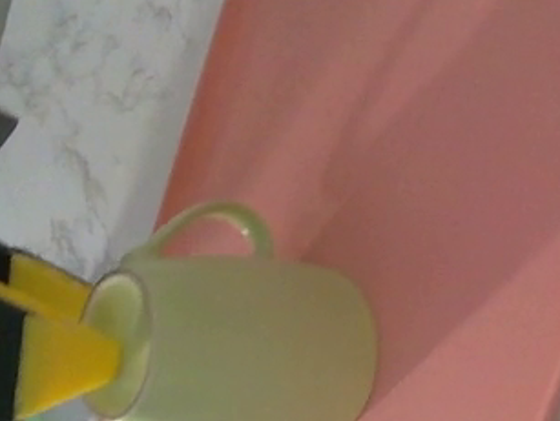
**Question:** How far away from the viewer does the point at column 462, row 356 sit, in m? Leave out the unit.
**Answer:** 0.275

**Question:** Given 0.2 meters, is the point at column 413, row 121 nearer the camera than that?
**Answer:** no

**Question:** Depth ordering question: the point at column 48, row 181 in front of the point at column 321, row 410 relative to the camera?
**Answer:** no

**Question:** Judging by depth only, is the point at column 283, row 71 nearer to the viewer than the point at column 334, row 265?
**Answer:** no

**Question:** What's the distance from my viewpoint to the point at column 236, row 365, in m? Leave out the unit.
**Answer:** 0.271

